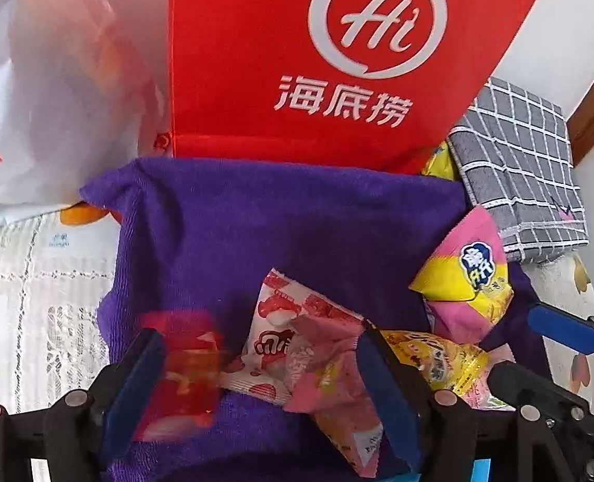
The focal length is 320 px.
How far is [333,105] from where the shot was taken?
19.9cm

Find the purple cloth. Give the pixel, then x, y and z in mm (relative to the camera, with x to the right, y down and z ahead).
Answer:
(266,227), at (-22, -10, 231)

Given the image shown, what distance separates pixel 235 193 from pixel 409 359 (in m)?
0.157

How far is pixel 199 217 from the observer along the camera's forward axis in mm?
216

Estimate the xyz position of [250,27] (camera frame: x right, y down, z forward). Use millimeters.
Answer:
(-21, -112, 139)

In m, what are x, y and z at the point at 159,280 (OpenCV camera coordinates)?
(-0.085, 0.024, 0.185)

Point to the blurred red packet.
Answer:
(182,373)

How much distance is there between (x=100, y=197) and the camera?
0.582ft

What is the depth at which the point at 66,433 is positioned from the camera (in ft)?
0.163

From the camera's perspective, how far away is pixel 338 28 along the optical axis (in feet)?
0.483

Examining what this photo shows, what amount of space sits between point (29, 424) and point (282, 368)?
13.2 cm

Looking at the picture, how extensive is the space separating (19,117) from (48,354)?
14.2cm

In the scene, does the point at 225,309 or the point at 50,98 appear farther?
the point at 225,309

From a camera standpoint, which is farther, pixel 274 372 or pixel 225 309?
pixel 225 309

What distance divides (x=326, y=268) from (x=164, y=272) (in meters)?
0.112

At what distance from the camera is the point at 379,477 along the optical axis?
131mm

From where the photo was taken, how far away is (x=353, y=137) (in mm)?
229

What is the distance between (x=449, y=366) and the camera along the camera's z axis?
165mm

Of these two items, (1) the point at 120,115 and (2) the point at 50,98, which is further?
(1) the point at 120,115
